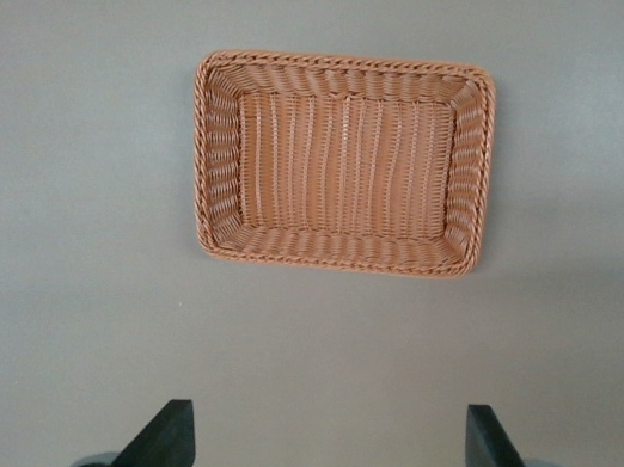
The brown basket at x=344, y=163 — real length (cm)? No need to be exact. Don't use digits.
thirty-four centimetres
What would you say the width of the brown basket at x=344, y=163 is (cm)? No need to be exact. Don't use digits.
twenty-four centimetres
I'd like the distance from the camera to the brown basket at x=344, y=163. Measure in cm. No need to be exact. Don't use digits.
fifty-nine centimetres
